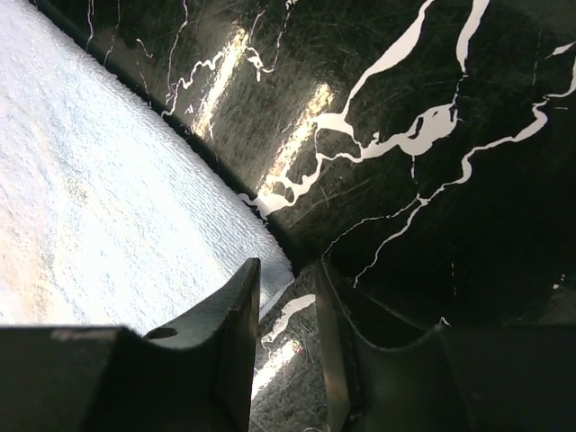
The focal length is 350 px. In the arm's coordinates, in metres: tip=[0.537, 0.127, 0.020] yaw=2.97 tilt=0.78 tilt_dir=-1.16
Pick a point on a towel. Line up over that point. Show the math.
Towel: at (122, 231)
Spot straight below the gripper: (298, 258)
Offset right in the image ~ -0.115 m
Offset up in the image ~ -0.002 m
Image right, in the arm's axes = (cos(yaw), sin(yaw)) = (cos(2.97), sin(2.97)) = (-0.985, 0.171)
Image up, in the arm's axes = (-sin(yaw), cos(yaw)) = (-0.171, -0.985)
Move = offset right * image right + offset up * image up = -0.115 * (-0.985, 0.171) + (-0.002) * (-0.171, -0.985) = (0.114, -0.018) m
Goal = tip + move = (0.537, 0.127) + (0.114, -0.018) = (0.651, 0.109) m
Length of the move = sqrt(0.114**2 + (-0.018)**2) = 0.115 m
Lined up before moving (within 0.02 m)? 0.115 >= 0.02, so no
